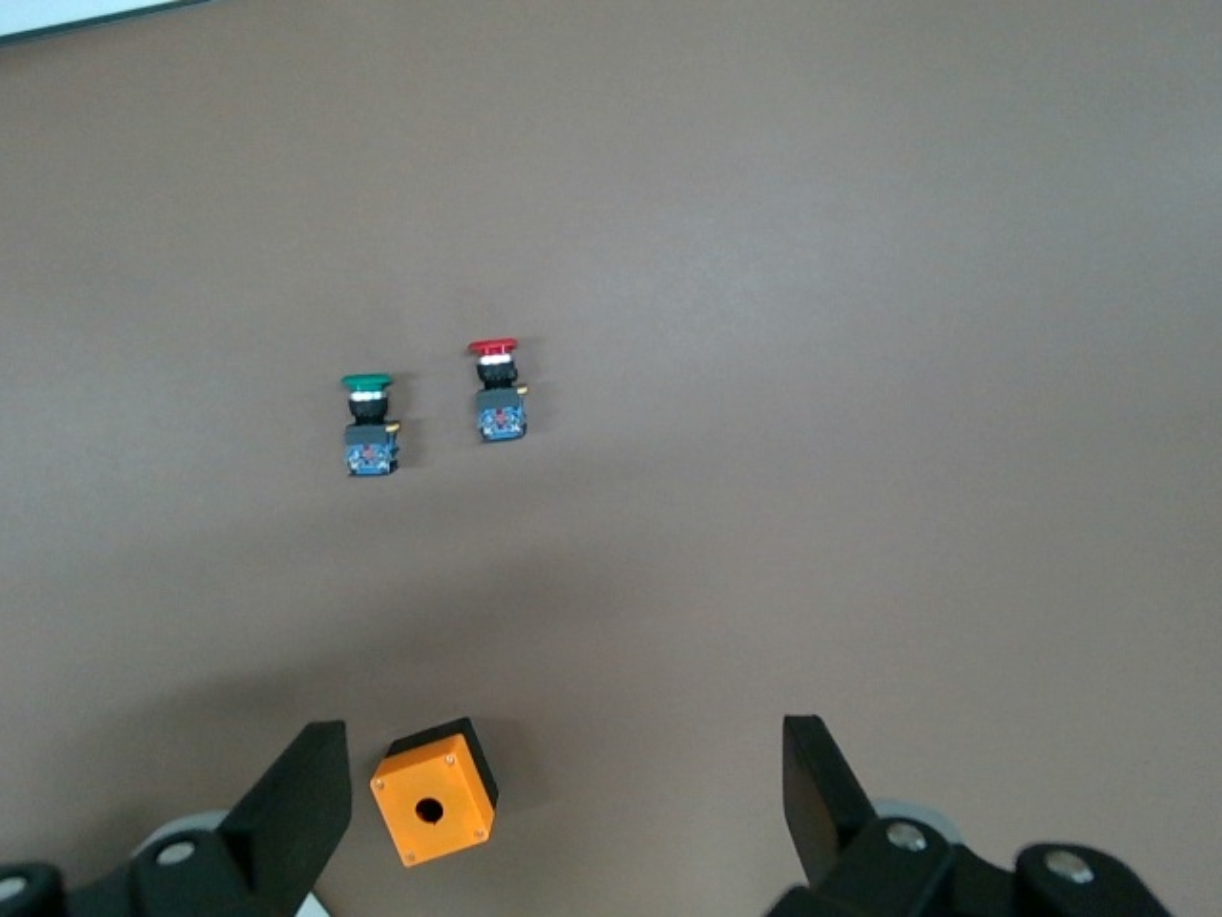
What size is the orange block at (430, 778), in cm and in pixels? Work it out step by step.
True size ≈ 9.7 cm
Opposite edges: (416, 734), (454, 850)
Apparent size = √((454 − 416)² + (850 − 734)²) = 122 px
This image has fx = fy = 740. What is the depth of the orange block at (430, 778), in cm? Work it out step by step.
Distance from the camera = focal length × true size / apparent size = 740 × 9.7 / 122 = 58.8 cm
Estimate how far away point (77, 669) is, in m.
0.619
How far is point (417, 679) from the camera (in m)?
0.624
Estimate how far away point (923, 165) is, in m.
0.574
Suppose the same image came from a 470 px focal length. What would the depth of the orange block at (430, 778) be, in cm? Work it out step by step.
Distance from the camera = focal length × true size / apparent size = 470 × 9.7 / 122 = 37.4 cm
